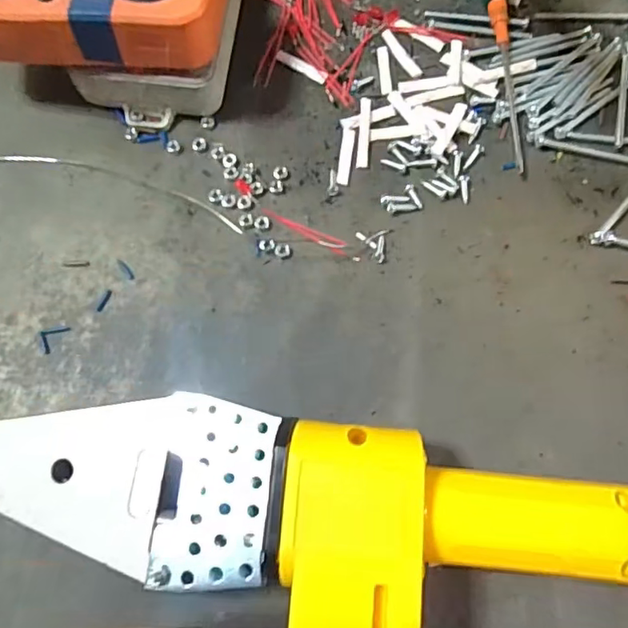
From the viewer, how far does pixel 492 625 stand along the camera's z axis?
0.747ft

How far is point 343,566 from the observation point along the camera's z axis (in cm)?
18.7

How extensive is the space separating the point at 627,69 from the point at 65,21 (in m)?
0.28

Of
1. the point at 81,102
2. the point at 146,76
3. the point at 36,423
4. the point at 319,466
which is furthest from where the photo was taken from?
the point at 81,102

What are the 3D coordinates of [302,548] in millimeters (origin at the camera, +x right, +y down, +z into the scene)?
(-4, 77, 187)

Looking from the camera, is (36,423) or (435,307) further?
(435,307)

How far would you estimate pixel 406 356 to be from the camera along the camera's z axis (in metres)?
0.25

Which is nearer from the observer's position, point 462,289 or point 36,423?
point 36,423

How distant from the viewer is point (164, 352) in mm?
252

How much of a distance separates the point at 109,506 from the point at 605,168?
0.28 meters

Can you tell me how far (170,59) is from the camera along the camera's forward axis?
0.24 m

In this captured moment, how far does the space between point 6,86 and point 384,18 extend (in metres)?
0.21

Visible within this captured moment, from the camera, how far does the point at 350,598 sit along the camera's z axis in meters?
0.18

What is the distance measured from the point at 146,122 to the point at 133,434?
158 millimetres

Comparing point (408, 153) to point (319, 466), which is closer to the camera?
point (319, 466)

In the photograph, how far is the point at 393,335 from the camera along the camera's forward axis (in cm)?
25.5

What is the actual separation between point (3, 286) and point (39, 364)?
4.3cm

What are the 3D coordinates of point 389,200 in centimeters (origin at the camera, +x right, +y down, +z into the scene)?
(3.7, -5.7, 27.2)

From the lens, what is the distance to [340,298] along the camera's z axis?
259 mm

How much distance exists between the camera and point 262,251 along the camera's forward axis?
26.4 cm

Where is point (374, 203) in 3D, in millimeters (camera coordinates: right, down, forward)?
(30, -56, 273)

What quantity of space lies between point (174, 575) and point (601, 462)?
7.12 inches

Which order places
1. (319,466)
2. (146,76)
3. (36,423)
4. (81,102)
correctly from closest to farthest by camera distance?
(319,466) → (36,423) → (146,76) → (81,102)
